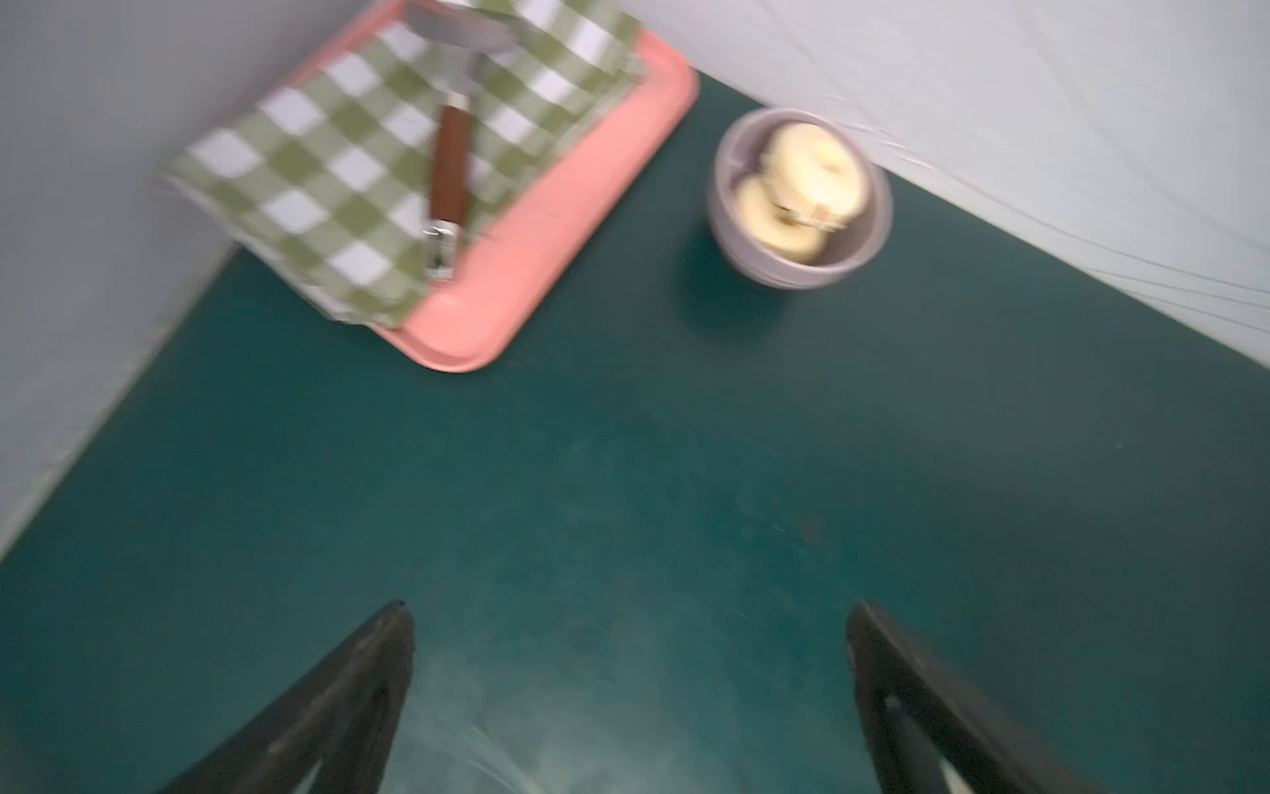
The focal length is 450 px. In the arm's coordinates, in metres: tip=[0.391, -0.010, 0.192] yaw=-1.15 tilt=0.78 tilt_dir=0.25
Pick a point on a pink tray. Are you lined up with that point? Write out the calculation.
Pink tray: pixel (460, 326)
Spot straight below the gripper: (578, 569)
Offset right in the picture ≈ -0.079 m
Offset up in the picture ≈ 0.138 m
Picture right, in the arm's axes = (cos(yaw), sin(yaw)) = (cos(-1.15), sin(-1.15)) = (0.408, -0.913)
Picture up, in the arm's axes = (-sin(yaw), cos(yaw)) = (0.913, 0.408)
Move = offset right × picture right + offset up × picture up = -0.079 × (0.408, -0.913) + 0.138 × (0.913, 0.408) = (0.094, 0.128) m
New position = tip + move = (0.391, -0.010) + (0.094, 0.128) = (0.485, 0.118) m
Length of the move = √(0.094² + 0.128²) = 0.159 m
Lined up (within 0.02 m)? 0.159 ≥ 0.02, so no
